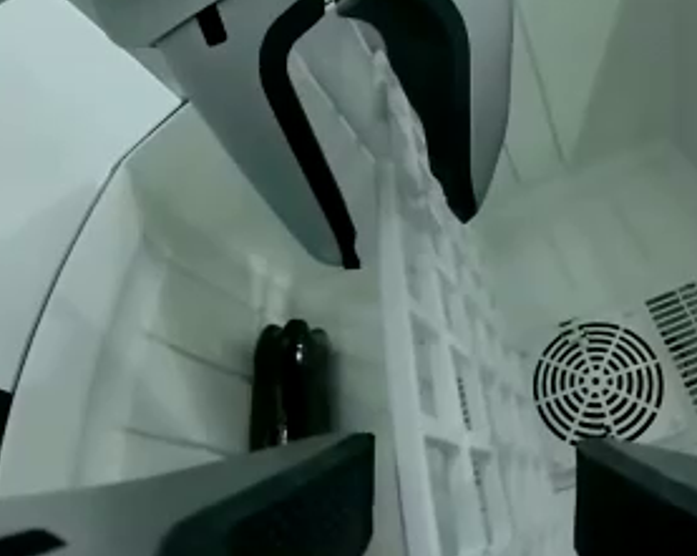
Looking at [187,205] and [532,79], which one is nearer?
[532,79]

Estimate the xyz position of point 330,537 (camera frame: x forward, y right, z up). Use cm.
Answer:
(7.6, -0.7, -5.5)

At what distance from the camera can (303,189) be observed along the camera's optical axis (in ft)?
0.396

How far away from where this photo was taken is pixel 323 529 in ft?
0.238

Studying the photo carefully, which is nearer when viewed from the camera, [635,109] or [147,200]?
[635,109]

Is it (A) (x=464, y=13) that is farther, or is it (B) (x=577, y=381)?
(B) (x=577, y=381)

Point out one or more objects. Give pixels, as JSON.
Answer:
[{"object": "shelf", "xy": [431, 300]}]

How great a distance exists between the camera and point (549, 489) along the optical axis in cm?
17.7

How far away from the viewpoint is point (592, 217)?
0.246 metres

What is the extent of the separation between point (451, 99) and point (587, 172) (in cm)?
21.7

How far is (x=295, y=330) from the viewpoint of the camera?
1.008 ft

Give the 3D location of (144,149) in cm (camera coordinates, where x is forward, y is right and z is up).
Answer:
(27.6, -15.5, 9.2)

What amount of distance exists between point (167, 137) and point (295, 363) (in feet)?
0.620

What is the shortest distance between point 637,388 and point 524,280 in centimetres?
11.4

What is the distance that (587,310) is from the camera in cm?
21.9

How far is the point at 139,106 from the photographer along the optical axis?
0.350 meters

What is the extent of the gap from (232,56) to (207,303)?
234 mm

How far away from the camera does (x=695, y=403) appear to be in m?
0.152
